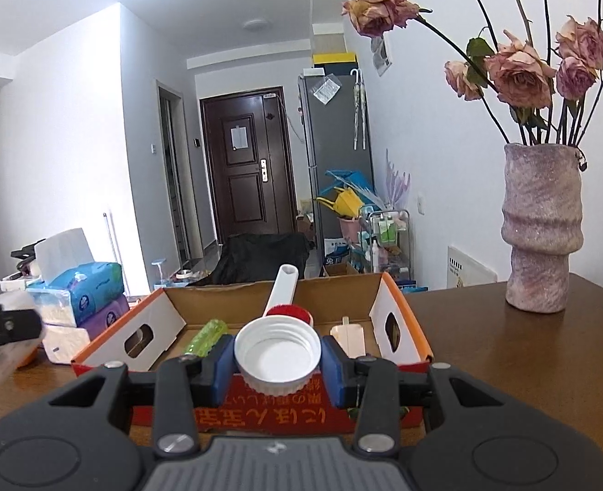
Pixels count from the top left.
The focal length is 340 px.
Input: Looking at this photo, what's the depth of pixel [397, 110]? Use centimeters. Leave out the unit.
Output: 191.3
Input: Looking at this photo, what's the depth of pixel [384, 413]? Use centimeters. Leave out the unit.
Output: 6.6
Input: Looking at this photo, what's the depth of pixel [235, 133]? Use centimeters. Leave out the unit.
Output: 449.2
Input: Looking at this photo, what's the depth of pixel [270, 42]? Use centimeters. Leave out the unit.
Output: 389.3
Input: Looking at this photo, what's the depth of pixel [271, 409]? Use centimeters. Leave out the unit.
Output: 25.1
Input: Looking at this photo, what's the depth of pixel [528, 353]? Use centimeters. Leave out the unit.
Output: 32.3
